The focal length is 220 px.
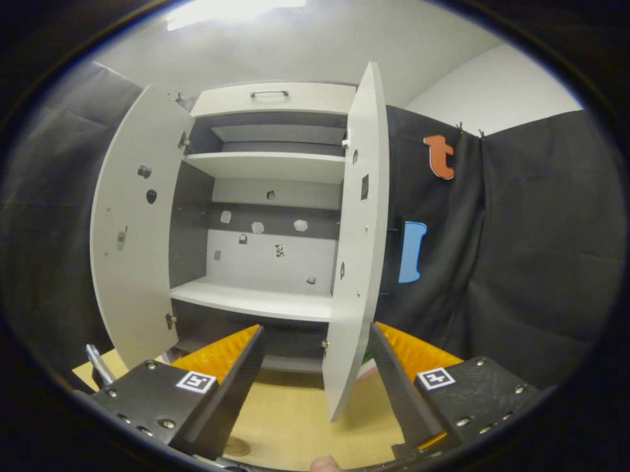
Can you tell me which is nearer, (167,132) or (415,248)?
(167,132)

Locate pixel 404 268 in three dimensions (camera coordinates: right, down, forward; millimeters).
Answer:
(412, 168, 896)

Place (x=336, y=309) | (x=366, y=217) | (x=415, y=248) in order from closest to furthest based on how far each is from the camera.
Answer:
1. (x=366, y=217)
2. (x=336, y=309)
3. (x=415, y=248)

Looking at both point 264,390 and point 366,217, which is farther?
point 264,390

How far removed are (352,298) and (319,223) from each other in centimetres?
49.4

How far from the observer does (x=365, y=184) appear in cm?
29.4

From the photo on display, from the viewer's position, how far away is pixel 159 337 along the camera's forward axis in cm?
38.7

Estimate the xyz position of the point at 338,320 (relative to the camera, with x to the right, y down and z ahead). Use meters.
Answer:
(0.048, 0.197, 0.400)

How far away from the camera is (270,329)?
0.74 metres

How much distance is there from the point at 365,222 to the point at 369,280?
0.09 meters

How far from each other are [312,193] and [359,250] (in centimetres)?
51.1

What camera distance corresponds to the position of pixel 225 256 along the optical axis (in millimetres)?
748

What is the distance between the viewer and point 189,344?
49.8cm

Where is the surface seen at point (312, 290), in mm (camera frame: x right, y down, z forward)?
(-11, 235, 772)

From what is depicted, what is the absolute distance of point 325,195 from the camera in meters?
0.77

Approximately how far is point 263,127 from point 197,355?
0.72 meters

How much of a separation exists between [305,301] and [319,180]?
0.47 metres

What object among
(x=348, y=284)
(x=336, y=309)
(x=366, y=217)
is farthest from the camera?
(x=336, y=309)

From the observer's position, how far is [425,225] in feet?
2.90

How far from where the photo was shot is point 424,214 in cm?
88.2

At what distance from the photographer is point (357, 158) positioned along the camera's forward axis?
0.36 m

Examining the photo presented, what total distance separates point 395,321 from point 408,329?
0.11 m

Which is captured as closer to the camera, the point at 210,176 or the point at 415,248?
the point at 210,176
